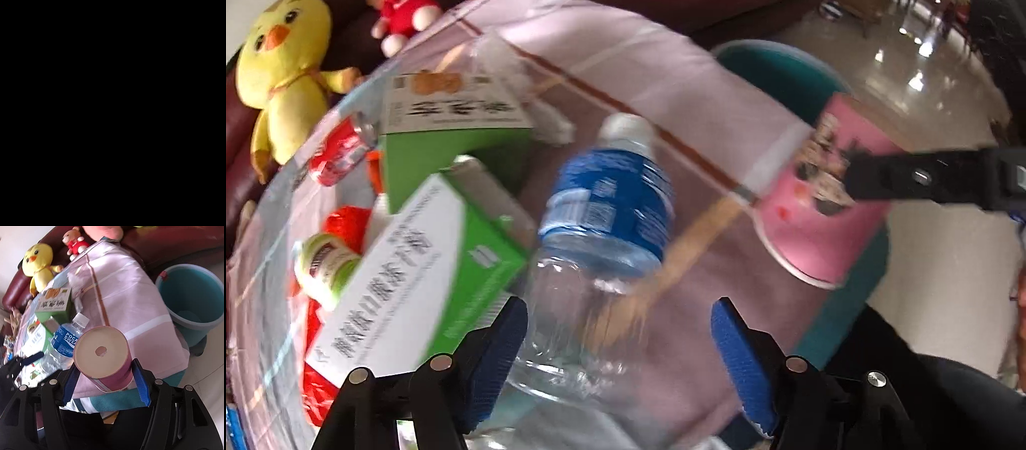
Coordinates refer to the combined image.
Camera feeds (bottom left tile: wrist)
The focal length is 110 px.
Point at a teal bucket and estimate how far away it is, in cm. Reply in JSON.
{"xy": [193, 299], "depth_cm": 32.3}
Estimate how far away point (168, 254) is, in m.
0.392
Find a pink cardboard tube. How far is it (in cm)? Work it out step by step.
Pixel: (103, 354)
Opposite edges: (76, 367), (130, 352)
Apparent size = √((130 − 76)² + (367 − 352)²) = 56 px
True size ≈ 5.0 cm
Depth = focal length × true size ÷ apparent size = 110 × 5.0 ÷ 56 = 9.8 cm
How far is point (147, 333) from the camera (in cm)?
17.2
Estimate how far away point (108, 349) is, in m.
0.099
